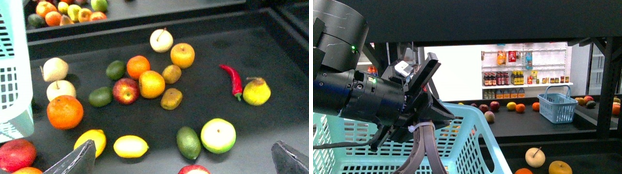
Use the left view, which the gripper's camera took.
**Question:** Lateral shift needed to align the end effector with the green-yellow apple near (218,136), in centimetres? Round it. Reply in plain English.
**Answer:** The left/right gap between the gripper fingers and the green-yellow apple near (218,136) measures 12 cm right.

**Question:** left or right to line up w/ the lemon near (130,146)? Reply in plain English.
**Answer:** The lemon near (130,146) lies to the gripper's left.

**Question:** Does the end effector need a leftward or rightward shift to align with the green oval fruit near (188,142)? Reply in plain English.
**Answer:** Measured against the claw, the green oval fruit near (188,142) lies right.

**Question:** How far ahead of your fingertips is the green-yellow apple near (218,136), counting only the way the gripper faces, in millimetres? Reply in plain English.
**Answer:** Depth-wise, along the approach, the green-yellow apple near (218,136) lies in front of the fingers by 309 mm.

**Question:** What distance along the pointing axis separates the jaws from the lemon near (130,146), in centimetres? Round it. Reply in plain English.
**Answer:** For the fingertips to be even with the lemon near (130,146), the arm must advance 30 cm.

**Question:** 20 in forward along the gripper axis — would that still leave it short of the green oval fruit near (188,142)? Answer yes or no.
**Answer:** No

